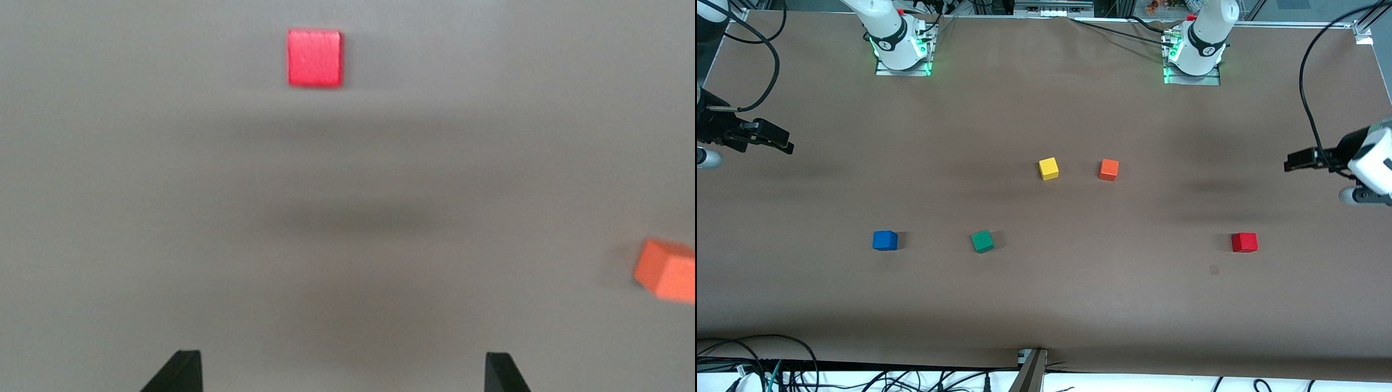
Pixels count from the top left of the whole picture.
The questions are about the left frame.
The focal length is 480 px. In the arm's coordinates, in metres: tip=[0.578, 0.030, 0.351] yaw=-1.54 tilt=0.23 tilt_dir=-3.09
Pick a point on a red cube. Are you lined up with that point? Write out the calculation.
Red cube: pixel (316, 57)
Spot straight below the gripper: (362, 133)
Error right in the image ≈ -0.038 m
Error up in the image ≈ 0.080 m
Image right, in the arm's axes = (cos(yaw), sin(yaw)) = (cos(-1.54), sin(-1.54)) = (0.031, -1.000)
Image up, in the arm's axes = (-sin(yaw), cos(yaw)) = (1.000, 0.031)
Move = error right × image right + error up × image up = -0.038 × (0.031, -1.000) + 0.080 × (1.000, 0.031) = (0.079, 0.040) m
Target = tip + move = (0.578, 0.030) + (0.079, 0.040) = (0.657, 0.070) m
Distance to move = √(0.079² + 0.040²) = 0.089 m
Lined up (within 0.02 m)? 0.089 ≥ 0.02, so no
